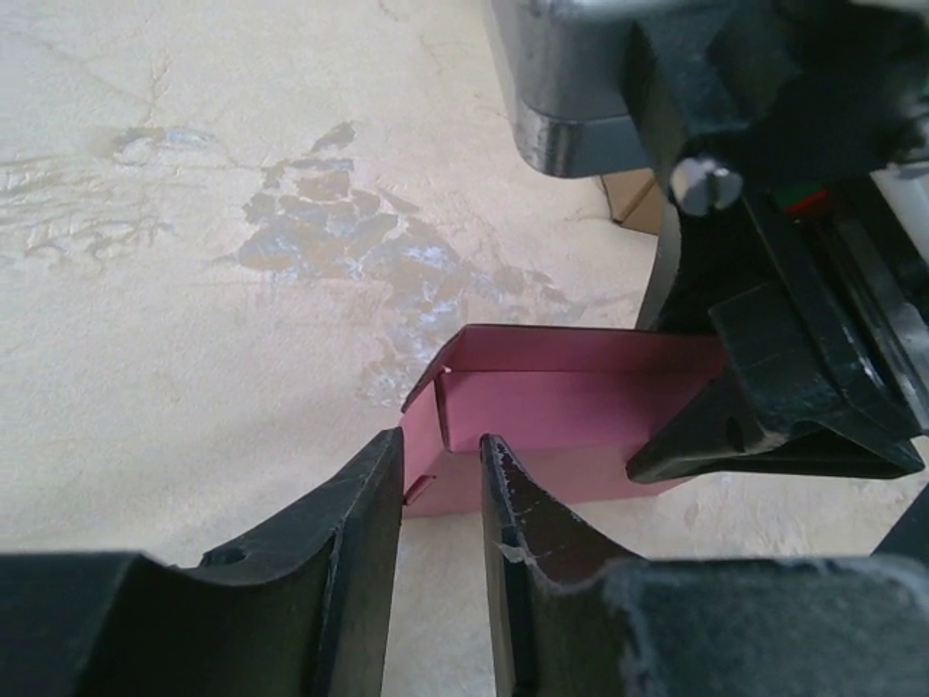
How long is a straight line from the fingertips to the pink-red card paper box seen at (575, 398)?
46mm

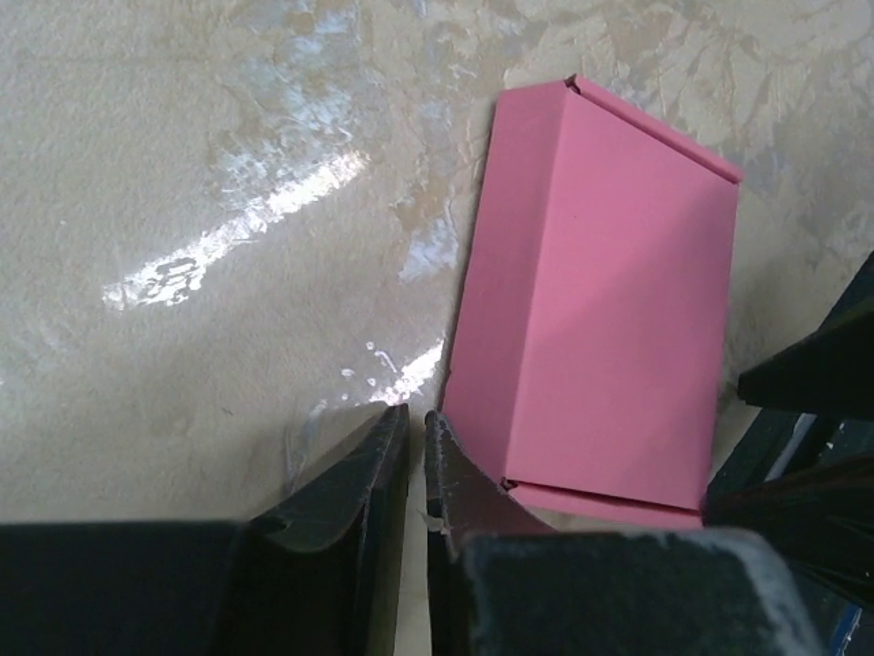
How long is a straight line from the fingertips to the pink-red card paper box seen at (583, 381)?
49mm

